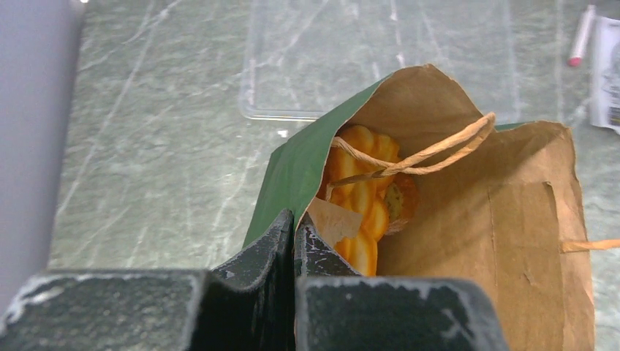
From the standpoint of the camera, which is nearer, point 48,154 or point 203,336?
point 203,336

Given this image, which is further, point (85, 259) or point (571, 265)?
point (85, 259)

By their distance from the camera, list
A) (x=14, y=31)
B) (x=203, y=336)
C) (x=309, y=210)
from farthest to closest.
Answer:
(x=14, y=31), (x=309, y=210), (x=203, y=336)

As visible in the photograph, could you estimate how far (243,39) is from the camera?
489mm

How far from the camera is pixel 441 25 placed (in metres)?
0.475

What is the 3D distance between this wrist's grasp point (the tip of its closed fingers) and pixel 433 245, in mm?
139

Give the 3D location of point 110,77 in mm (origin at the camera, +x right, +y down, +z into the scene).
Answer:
(-311, -156, 487)

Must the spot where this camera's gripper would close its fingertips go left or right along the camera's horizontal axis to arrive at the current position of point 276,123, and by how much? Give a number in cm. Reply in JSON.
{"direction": "left", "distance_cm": 4.0}

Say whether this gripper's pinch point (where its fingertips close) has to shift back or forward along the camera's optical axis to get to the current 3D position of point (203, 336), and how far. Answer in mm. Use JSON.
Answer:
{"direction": "back", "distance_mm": 114}

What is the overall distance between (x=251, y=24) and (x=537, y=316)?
50.3cm

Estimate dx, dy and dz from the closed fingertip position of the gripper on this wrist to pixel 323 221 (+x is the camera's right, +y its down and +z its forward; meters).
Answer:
(0.014, 0.007, 0.022)

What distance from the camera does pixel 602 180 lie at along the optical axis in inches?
15.90

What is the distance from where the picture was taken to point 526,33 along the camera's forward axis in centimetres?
46.4

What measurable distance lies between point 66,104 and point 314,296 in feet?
1.987

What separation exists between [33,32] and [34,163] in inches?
7.66

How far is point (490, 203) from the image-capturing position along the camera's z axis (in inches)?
8.33

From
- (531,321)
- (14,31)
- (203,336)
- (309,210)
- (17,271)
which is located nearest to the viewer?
(203,336)

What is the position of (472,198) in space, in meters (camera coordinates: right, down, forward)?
(0.114, 0.015, 0.219)

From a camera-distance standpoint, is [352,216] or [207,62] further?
[207,62]

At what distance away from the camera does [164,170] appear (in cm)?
44.2

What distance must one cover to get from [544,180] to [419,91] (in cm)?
9.8

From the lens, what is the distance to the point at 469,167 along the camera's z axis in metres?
0.219

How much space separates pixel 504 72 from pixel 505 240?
0.349 meters

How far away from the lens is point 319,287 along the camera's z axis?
0.033 m

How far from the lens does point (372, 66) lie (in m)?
0.465

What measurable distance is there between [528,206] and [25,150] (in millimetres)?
573

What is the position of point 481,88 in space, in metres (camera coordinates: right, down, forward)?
(0.245, -0.126, 0.446)
